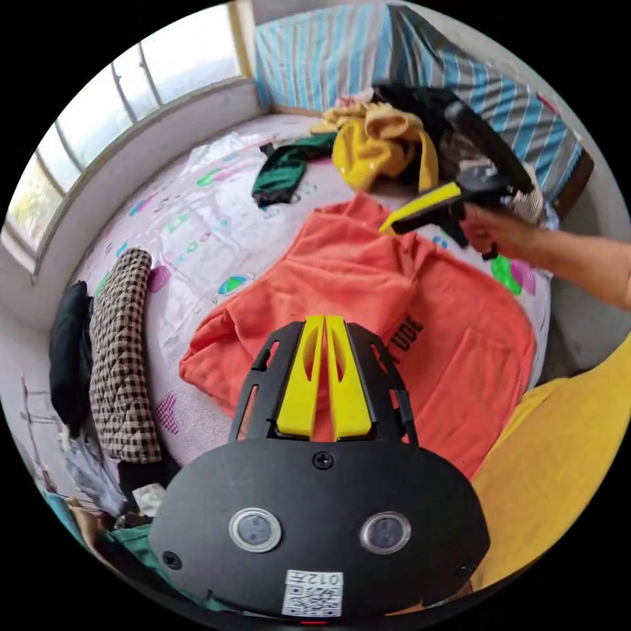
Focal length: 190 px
Prompt: Give the depth of the point at (385, 264) relative to the camera.
Response: 29.4 centimeters

Prompt: Estimate how far from the lens the point at (444, 301) is.
Response: 32.0 centimeters

Prompt: How far away from the viewer does the point at (230, 400) sit?
Response: 26.0 centimeters

Prompt: Length of the straight line joining the point at (385, 264) and the point at (320, 254)?
Response: 11.9 centimeters

Prompt: What's the camera's distance to the point at (269, 277)?
Response: 31.6 centimeters

